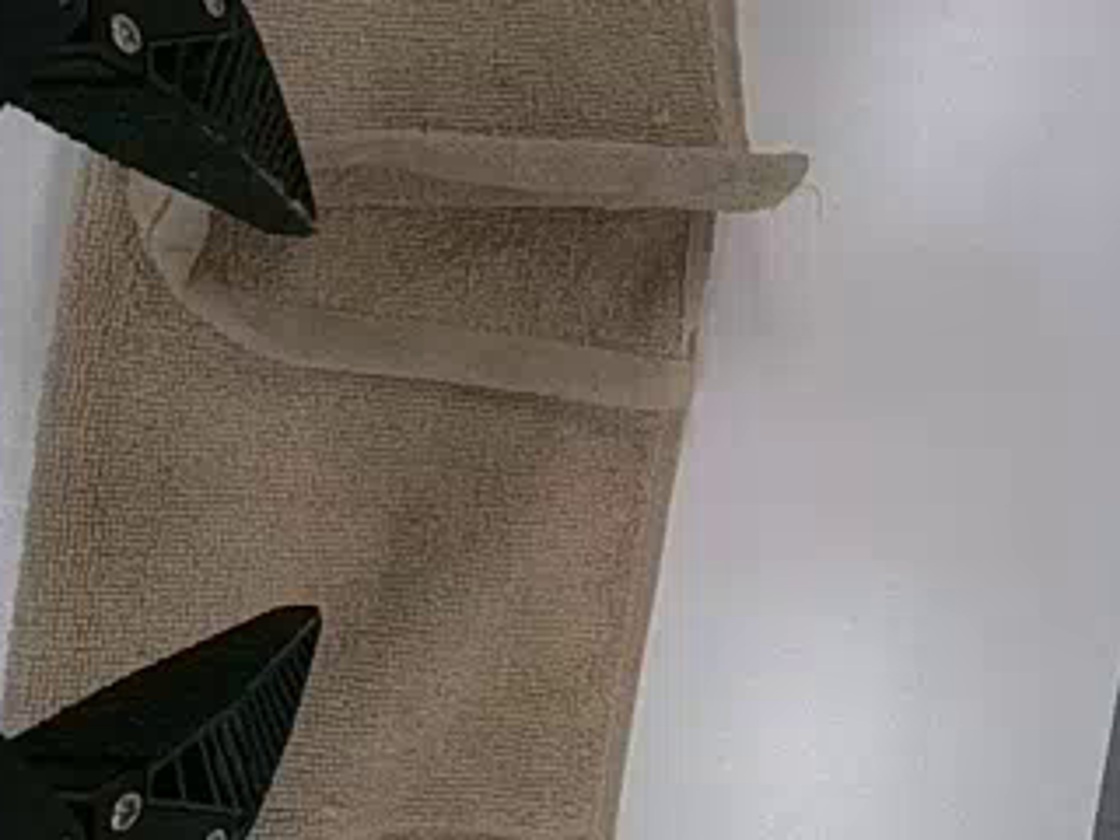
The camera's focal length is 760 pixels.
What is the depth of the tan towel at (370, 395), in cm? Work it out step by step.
Real span ~ 17.3 cm
Edge pixels: (58, 340), (678, 451)
Apparent span = sqrt((678 - 58)**2 + (451 - 340)**2) = 630 px
Depth = focal length * real span / apparent span = 760 * 17.3 / 630 = 20.9 cm
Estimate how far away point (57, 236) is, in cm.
20.5
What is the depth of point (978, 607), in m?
0.279
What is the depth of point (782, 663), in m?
0.260
